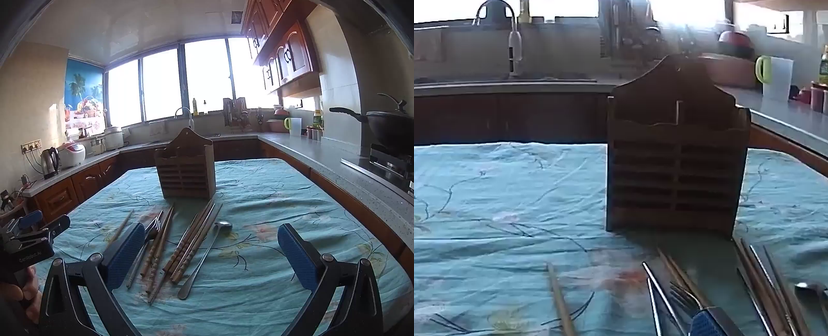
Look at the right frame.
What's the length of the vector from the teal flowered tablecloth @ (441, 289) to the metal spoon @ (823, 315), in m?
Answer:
0.320 meters
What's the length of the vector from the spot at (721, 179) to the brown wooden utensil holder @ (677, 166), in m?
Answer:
0.049 meters
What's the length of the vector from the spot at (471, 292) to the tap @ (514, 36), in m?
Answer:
1.608 meters
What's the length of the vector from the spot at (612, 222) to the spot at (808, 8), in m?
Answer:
1.552 meters
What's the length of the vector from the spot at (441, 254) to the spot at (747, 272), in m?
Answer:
0.287 meters
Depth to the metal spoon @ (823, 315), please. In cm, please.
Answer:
28.9 centimeters
